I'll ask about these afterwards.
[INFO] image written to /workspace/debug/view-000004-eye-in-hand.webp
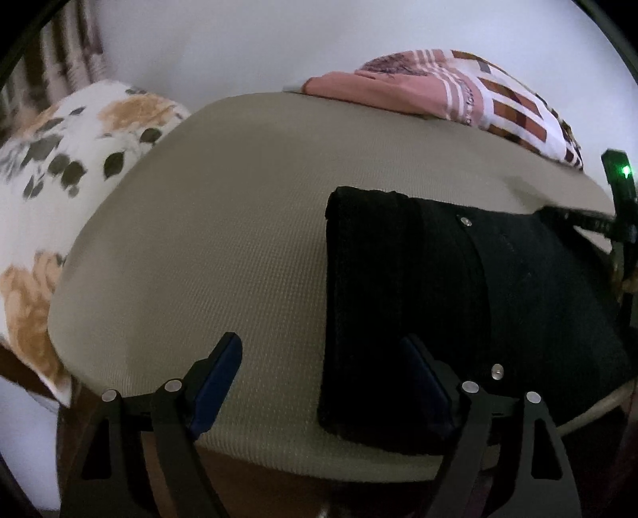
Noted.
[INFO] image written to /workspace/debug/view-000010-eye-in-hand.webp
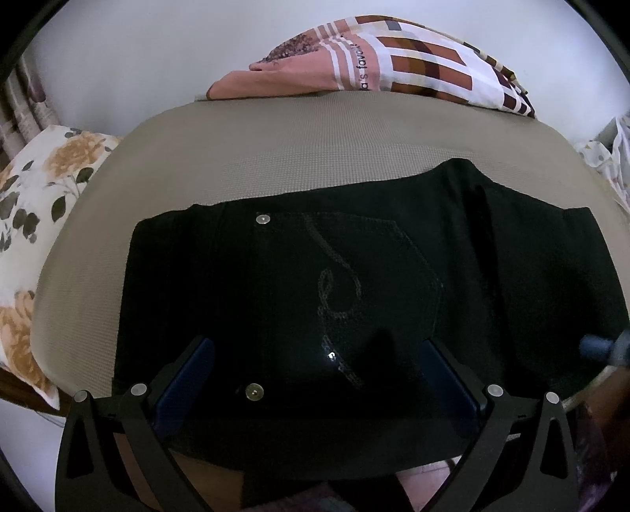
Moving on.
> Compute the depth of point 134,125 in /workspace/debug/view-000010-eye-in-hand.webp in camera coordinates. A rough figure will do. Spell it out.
fifty-one centimetres
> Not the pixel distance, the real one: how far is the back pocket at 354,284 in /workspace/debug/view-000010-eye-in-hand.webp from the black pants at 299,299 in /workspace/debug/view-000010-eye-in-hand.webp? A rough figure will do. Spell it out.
three centimetres
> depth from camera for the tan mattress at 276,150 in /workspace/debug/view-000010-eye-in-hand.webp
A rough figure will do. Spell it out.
twenty-six centimetres
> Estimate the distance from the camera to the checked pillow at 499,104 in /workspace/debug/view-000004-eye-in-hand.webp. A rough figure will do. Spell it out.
twenty-nine centimetres
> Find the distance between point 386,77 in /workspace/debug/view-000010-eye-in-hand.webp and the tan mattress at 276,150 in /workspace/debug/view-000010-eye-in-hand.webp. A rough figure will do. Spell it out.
twenty-five centimetres
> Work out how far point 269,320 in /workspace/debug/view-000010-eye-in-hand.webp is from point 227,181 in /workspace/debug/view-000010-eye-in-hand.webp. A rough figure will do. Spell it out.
eighteen centimetres
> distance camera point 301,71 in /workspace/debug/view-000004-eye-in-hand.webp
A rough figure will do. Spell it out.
forty-seven centimetres
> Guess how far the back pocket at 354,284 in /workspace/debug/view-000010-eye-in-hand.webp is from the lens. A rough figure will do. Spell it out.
fifteen centimetres
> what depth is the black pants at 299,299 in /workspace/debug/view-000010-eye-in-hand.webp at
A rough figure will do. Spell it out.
fourteen centimetres
